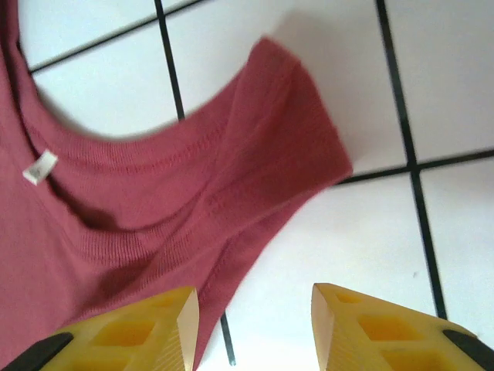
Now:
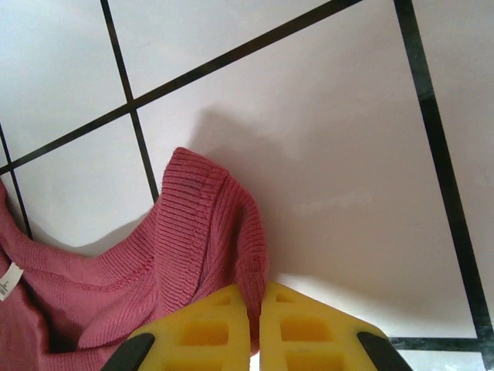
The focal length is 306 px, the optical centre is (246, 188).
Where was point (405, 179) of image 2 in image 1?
[366, 62]
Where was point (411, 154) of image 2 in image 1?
[370, 45]
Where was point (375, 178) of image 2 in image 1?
[347, 63]
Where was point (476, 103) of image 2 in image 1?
[409, 11]
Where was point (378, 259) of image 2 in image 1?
[347, 119]
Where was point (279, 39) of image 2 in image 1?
out of view
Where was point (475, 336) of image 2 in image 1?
[406, 164]
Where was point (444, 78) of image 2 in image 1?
out of view
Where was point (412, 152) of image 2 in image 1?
[371, 44]
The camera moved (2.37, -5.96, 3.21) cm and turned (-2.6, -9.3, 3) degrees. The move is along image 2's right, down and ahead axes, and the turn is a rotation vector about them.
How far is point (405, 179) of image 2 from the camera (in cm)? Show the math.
Same point in image 1: (366, 62)
Lens distortion: small
Corrected for the turn = (366, 62) rotated by (2.6, 9.3, -3) degrees = (423, 26)
Shift in y = 26 - 179 = -153 px
Pixels from centre = 26 - 188 = -162 px
Depth = (focal length * move down - pixels from centre * move ahead) / shift = (306 * (-5.96) - (-162) * 3.21) / (-153) = (-1823.76 - (-520.02)) / (-153) = -1303.74 / (-153) = 8.5 cm
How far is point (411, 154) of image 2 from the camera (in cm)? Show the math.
Same point in image 1: (370, 45)
Lens distortion: small
Corrected for the turn = (370, 45) rotated by (2.6, 9.3, -3) degrees = (427, 6)
Shift in y = 6 - 154 = -148 px
Pixels from centre = 6 - 188 = -182 px
Depth = (focal length * move down - pixels from centre * move ahead) / shift = (306 * (-5.96) - (-182) * 3.21) / (-148) = (-1823.76 - (-584.22)) / (-148) = -1239.54 / (-148) = 8.4 cm
